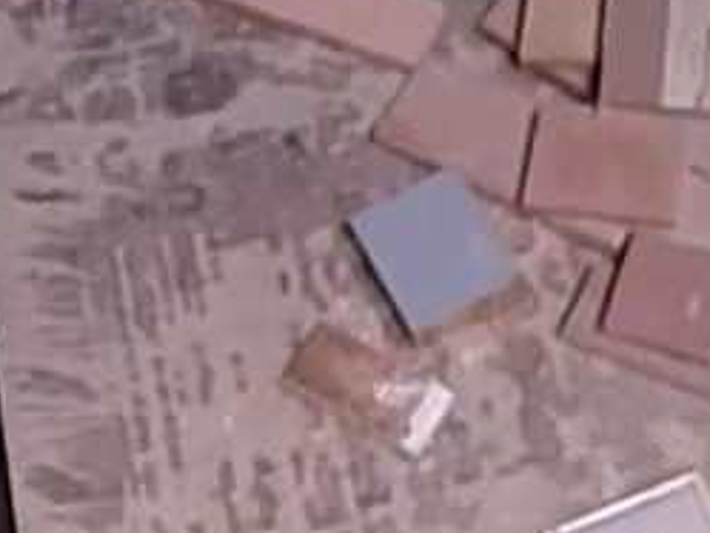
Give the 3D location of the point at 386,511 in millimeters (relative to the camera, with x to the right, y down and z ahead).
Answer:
(13, 97, 638)

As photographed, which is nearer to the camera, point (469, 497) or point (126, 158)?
point (469, 497)

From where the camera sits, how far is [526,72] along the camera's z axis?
0.71 meters

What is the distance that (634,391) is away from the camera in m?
0.65

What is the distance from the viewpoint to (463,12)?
73.9 cm

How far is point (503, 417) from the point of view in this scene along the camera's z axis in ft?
2.15

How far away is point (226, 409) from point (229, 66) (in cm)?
16.5

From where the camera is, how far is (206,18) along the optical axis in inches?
29.47

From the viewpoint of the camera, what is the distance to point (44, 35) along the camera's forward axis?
74.3 cm

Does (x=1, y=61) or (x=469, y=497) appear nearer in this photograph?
(x=469, y=497)

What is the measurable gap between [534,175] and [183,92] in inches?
6.48

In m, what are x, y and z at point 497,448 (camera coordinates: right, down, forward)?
(0.058, 0.074, 0.649)

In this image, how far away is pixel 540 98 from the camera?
2.322ft

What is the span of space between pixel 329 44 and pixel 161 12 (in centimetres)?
8.1

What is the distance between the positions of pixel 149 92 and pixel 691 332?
26.5 centimetres

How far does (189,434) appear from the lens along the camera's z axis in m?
0.66

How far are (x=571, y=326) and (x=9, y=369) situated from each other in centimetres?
23.4

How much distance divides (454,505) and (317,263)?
122mm

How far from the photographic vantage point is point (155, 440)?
658mm

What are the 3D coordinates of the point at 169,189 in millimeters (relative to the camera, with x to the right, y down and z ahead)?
(-81, -34, 711)
